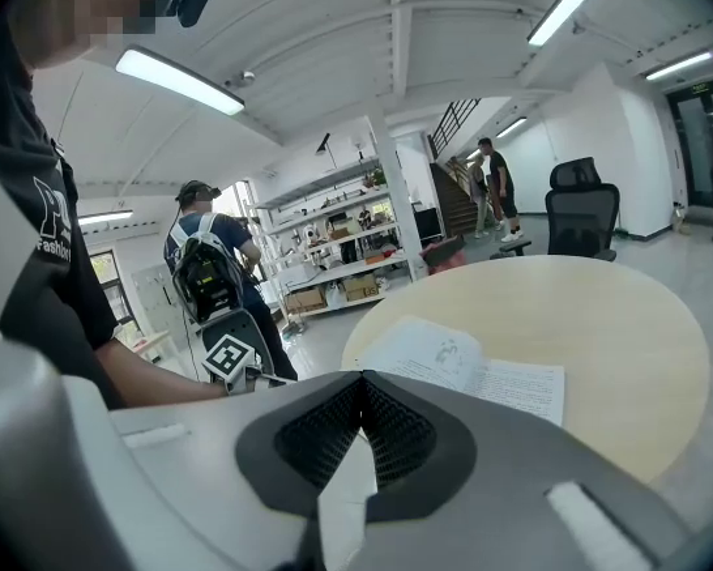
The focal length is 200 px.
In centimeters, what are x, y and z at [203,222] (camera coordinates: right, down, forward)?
(-87.3, -34.6, 93.2)

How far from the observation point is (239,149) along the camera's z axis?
2463mm

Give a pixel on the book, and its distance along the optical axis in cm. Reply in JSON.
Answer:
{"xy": [464, 363], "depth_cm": 32.6}

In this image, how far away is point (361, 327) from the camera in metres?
0.69

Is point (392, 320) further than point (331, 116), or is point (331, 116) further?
point (331, 116)

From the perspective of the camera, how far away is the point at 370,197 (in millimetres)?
2399

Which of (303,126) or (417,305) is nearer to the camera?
(417,305)

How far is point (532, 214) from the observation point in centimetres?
405.9

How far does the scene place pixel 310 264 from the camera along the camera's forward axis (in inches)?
110.59

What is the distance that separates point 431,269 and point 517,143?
15.605 feet

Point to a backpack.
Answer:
(208, 275)

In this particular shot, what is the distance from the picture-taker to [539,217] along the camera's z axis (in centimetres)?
388.3

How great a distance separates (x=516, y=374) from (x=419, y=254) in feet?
7.56

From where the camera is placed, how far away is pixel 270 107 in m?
1.83

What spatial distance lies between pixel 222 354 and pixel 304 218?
260.1 cm

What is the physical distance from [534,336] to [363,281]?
231.1 cm

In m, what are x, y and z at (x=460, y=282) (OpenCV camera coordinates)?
(0.427, -0.008, 0.752)

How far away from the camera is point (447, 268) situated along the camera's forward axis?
217.6 cm

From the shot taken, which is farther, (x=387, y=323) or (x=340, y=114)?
(x=340, y=114)
